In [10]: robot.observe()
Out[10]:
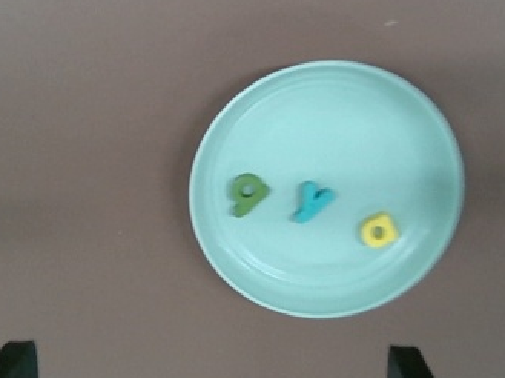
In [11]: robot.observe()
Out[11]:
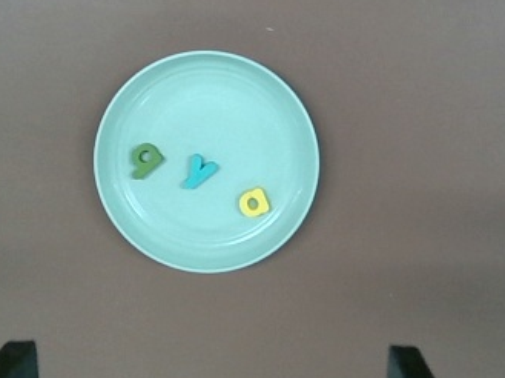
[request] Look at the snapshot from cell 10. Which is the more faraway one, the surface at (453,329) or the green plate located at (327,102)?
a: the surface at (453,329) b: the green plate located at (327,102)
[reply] a
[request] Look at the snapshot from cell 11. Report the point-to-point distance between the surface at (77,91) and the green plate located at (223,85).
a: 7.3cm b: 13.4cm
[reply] b
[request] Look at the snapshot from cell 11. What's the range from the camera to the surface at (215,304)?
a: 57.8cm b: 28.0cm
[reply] a
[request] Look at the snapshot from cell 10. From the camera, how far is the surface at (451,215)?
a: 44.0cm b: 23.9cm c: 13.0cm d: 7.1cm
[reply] a
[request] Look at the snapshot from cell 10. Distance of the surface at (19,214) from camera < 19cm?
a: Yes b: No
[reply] b
